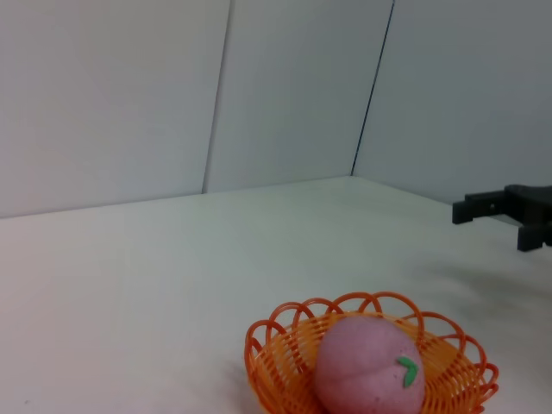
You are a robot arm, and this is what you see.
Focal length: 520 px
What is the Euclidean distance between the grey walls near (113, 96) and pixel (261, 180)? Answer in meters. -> Approx. 0.279 m.
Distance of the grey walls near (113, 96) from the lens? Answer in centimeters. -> Approx. 53.5 cm.
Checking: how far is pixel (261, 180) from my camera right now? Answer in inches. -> Approx. 30.0 in.
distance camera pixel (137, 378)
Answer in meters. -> Approx. 0.310 m.
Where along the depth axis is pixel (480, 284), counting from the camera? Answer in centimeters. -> Approx. 55.1 cm.
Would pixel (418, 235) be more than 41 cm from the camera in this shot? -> Yes.
